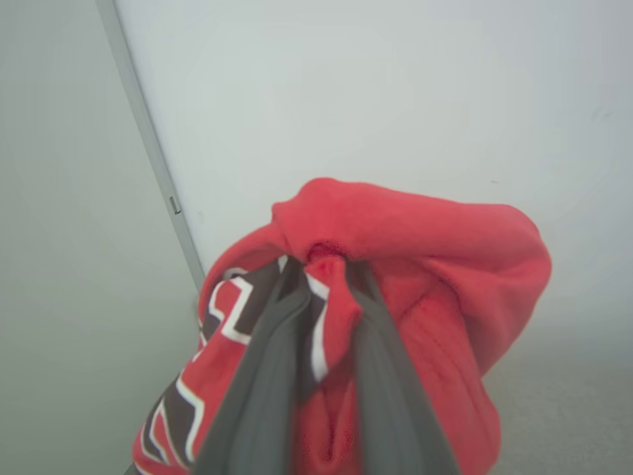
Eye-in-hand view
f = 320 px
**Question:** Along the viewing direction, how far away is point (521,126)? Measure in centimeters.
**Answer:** 38.9cm.

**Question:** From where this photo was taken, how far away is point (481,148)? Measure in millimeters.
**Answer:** 419mm.

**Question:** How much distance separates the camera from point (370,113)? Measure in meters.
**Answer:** 0.455m.

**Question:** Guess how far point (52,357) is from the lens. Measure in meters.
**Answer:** 0.461m.

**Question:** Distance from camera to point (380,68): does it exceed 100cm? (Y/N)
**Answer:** N.

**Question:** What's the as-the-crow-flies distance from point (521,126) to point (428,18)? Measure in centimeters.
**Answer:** 17.9cm.

